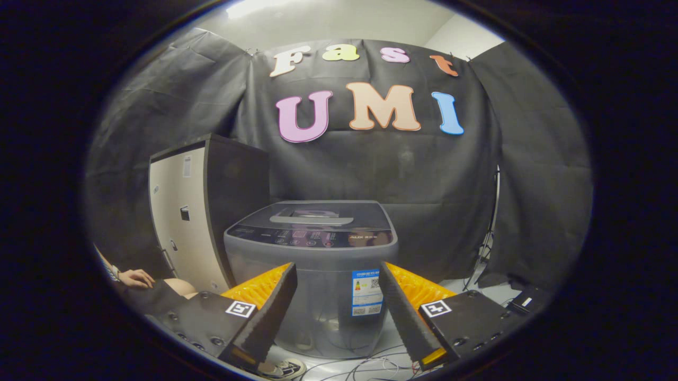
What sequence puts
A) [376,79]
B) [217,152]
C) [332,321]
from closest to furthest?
1. [332,321]
2. [217,152]
3. [376,79]

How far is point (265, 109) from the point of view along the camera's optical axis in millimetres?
776

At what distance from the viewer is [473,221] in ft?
2.388

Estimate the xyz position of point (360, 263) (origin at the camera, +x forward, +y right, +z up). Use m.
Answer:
(0.247, 0.028, -0.115)

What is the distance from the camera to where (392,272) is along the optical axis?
0.123 metres

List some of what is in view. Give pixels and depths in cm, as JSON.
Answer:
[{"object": "grey top-loading washing machine", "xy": [311, 274], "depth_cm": 25.3}, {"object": "tall cream-and-black cabinet", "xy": [198, 211], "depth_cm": 28.6}]

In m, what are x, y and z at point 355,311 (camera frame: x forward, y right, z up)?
(0.262, 0.024, -0.252)

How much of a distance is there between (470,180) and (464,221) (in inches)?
9.65

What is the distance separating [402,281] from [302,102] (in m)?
0.922

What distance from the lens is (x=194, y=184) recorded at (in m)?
0.277

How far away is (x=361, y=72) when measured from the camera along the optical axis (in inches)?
26.69

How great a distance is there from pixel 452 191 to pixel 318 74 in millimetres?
985

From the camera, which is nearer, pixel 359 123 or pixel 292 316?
pixel 292 316

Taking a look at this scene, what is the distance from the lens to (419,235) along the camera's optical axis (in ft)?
2.474

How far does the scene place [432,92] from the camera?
2.161 ft

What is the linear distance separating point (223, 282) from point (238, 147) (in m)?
0.410

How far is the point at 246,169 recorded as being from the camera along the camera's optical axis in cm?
43.8

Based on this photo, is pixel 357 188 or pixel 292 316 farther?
pixel 357 188
